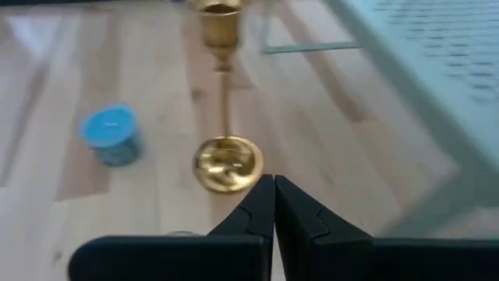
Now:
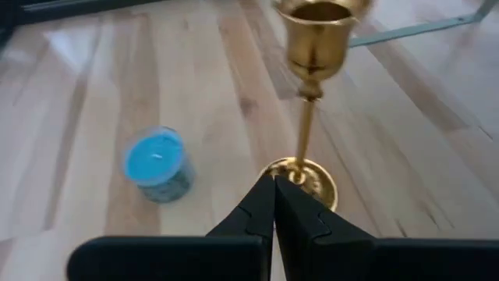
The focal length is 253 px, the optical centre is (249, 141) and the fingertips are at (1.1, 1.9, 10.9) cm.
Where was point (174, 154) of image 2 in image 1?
[127, 124]
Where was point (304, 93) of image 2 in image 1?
[219, 67]
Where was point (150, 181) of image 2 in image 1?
[104, 144]
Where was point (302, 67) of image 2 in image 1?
[215, 47]
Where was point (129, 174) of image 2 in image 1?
[84, 136]
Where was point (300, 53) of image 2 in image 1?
[212, 37]
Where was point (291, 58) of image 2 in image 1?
[208, 42]
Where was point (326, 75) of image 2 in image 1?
[229, 52]
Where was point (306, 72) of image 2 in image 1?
[218, 50]
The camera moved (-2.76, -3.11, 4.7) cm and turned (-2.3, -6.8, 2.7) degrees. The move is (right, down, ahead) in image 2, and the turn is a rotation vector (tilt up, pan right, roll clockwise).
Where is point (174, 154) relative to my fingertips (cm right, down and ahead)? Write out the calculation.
In image 1: (127, 124)
Lens distortion: small
Without the rotation = (127, 124) rotated by (2.3, 6.8, -2.7) degrees = (161, 120)
Shift in y = 120 - 154 = -34 px
Pixels from centre = 120 - 141 = -21 px
Depth = (focal length · move down - pixels from centre · move ahead) / shift = (253 · (-3.11) - (-21) · 4.7) / (-34) = (-786.83 - (-98.7)) / (-34) = -688.13 / (-34) = 20.2 cm
Right of the camera = (x - centre x) · depth / focal length = (174 - 249) · 20.2 / 253 = -6.0 cm
Down from the camera = (y - centre y) · depth / focal length = (154 - 141) · 20.2 / 253 = 1.0 cm
From the fingertips = (right, down, depth) - fingertips = (-6.0, 1.0, 20.2) - (1.1, 1.9, 10.9) = (-7.1, -0.9, 9.3) cm
Would the fingertips close on that exact spot? no
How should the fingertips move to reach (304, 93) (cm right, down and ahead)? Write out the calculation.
In image 1: (219, 67)
Lens distortion: small
Without the rotation = (219, 67) rotated by (2.3, 6.8, -2.7) degrees = (245, 57)
Shift in x = 245 - 304 = -59 px
Pixels from centre = 245 - 249 = -4 px
Depth = (focal length · move right - pixels from centre · move ahead) / shift = (253 · (-2.76) - (-4) · 4.7) / (-59) = (-698.28 - (-18.8)) / (-59) = -679.48 / (-59) = 11.5 cm
Right of the camera = (x - centre x) · depth / focal length = (304 - 249) · 11.5 / 253 = 2.5 cm
Down from the camera = (y - centre y) · depth / focal length = (93 - 141) · 11.5 / 253 = -2.2 cm
From the fingertips = (right, down, depth) - fingertips = (2.5, -2.2, 11.5) - (1.1, 1.9, 10.9) = (1.4, -4.1, 0.6) cm
Would the fingertips close on that exact spot? no
